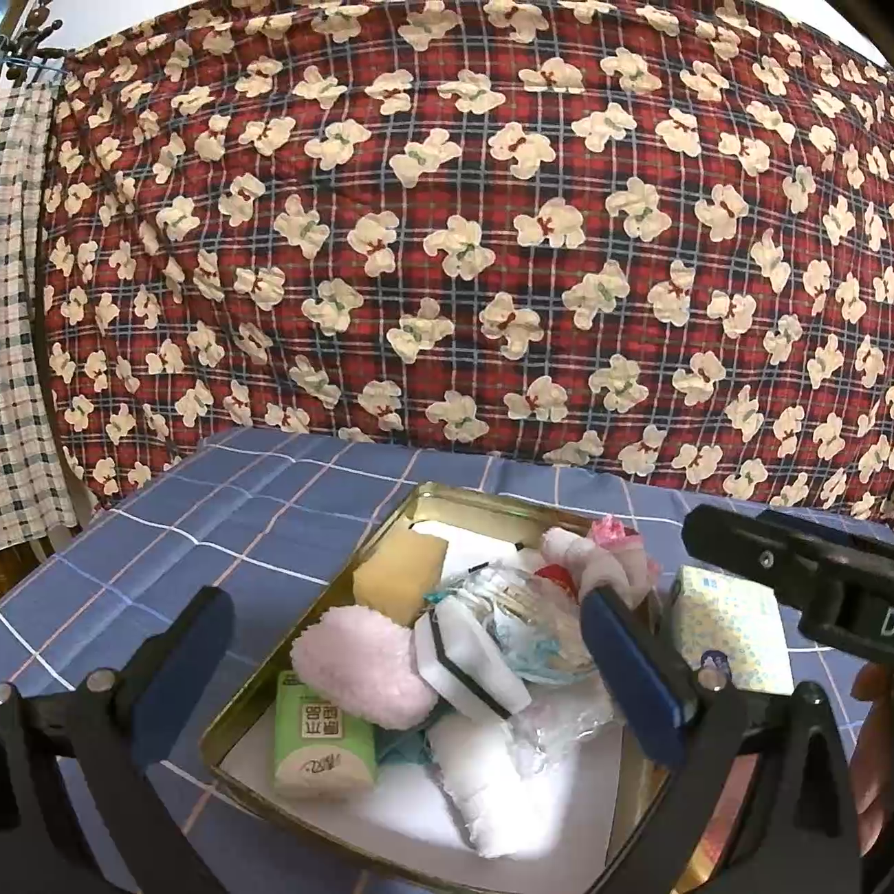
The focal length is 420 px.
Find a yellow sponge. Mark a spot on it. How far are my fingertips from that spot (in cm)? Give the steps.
Where the fingertips would meet: pixel (404, 579), depth ~ 13.1 cm
Yellow sponge: pixel (401, 574), depth ~ 24.6 cm
Ahead = object depth - fingertip depth = 24.6 - 13.1 = 11.5 cm
Right of the fingertips ~ -0.2 cm
Down from the fingertips ~ 2.7 cm
Total distance = sqrt(ahead**2 + right**2 + down**2) = sqrt(11.5**2 + (-0.2)**2 + 2.7**2) = 11.8 cm
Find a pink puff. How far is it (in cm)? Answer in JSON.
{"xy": [355, 659], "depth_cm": 17.8}
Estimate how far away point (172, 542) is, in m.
0.345
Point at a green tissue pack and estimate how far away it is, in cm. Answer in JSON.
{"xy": [317, 743], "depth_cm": 16.5}
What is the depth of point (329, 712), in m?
0.180
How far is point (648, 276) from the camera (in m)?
0.370
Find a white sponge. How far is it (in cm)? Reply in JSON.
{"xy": [466, 653], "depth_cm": 17.4}
